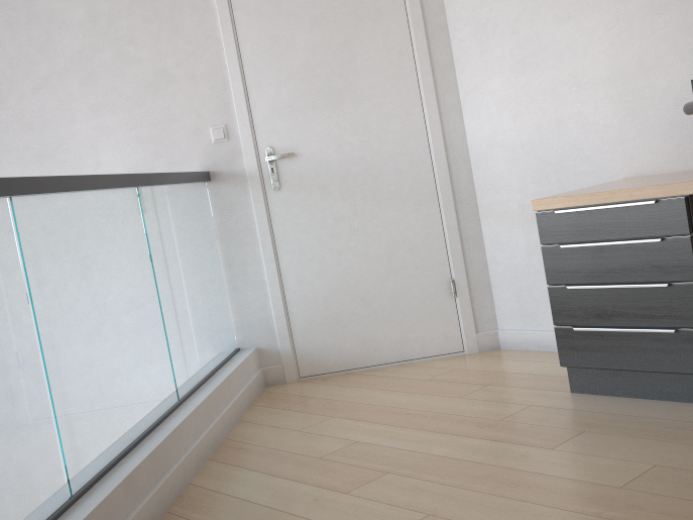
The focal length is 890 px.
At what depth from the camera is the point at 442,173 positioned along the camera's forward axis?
14.1 ft

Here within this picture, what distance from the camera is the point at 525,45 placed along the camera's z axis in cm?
390

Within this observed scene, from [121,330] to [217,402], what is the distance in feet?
2.47

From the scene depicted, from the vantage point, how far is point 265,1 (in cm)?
431

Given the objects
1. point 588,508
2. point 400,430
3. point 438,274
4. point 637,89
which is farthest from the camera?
point 438,274

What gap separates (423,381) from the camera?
4.00 m

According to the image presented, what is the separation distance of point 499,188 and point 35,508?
2577 mm

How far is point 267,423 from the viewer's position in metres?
3.77

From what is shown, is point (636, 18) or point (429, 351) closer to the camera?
point (636, 18)

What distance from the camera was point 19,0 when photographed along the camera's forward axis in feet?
14.5

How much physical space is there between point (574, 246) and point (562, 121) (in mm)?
875

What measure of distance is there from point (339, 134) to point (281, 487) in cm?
195

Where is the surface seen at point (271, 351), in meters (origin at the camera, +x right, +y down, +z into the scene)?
(-0.37, 0.46, 4.49)

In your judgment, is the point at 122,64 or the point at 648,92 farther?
the point at 122,64

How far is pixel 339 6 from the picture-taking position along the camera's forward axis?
168 inches

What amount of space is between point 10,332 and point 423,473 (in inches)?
50.6

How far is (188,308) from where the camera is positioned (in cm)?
381

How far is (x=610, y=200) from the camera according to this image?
3017mm

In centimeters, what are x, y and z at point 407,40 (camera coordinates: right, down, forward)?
(29, -105, 426)

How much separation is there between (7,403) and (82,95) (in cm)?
252

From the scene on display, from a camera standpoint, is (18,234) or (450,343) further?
(450,343)

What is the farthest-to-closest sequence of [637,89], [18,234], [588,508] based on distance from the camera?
[637,89] → [18,234] → [588,508]

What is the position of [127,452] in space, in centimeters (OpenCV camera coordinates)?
(-70, 61, 292)
